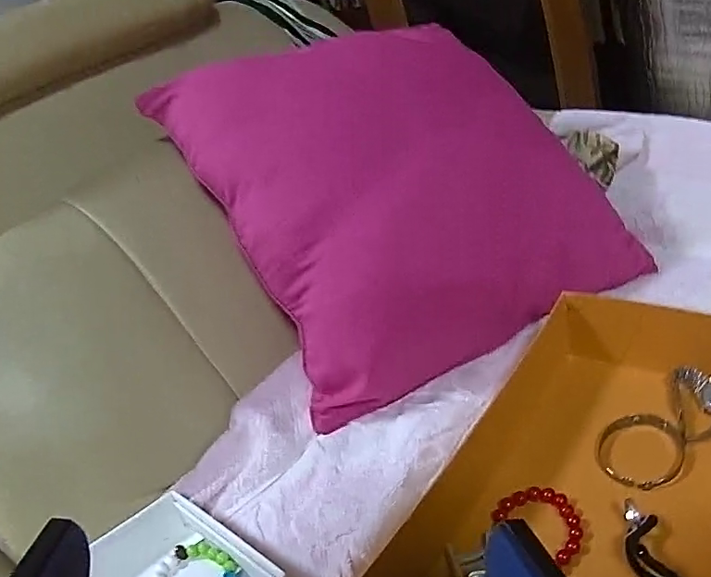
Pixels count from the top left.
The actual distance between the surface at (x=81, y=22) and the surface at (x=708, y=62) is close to 43 inches.
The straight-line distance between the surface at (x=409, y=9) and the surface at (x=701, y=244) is 28 inches.
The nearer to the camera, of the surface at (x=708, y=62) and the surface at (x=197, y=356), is the surface at (x=197, y=356).
